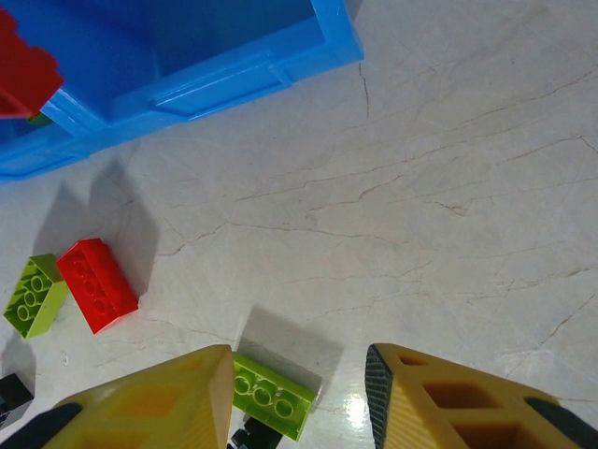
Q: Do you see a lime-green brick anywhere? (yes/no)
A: Yes.
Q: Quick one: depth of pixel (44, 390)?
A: 329 mm.
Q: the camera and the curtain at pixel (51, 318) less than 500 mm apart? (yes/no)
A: Not found.
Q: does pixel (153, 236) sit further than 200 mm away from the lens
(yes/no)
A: Yes.
